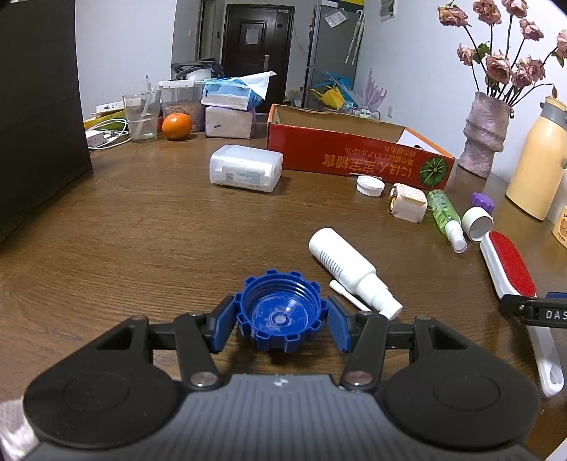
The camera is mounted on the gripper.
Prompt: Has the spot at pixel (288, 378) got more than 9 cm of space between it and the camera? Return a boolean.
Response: False

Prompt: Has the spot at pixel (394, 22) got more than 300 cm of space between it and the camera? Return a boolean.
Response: False

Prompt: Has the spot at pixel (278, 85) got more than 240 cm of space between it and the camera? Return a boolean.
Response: True

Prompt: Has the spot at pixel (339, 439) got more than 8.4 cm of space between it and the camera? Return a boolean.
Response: False

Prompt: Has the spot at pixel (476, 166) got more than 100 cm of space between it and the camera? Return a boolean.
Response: False

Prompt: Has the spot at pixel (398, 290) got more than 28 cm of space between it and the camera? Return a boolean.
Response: False

